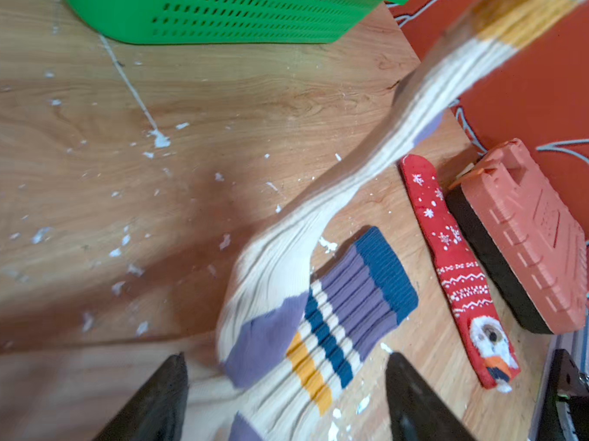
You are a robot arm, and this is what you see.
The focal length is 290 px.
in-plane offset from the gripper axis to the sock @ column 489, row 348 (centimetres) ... 19.5 to the right, 14.8 down
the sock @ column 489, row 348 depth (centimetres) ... 27.3
